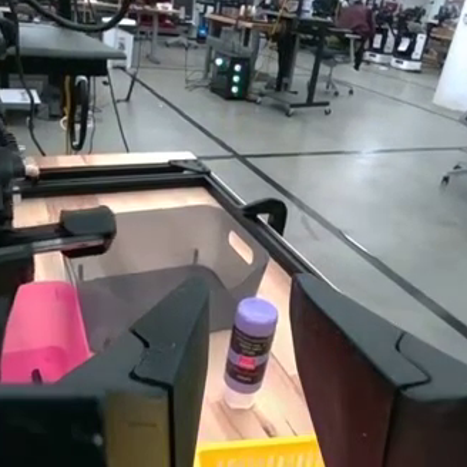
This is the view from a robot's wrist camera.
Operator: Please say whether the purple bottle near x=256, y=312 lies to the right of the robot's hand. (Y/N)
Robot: Y
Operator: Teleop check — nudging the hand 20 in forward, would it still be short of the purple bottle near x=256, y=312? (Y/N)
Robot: N
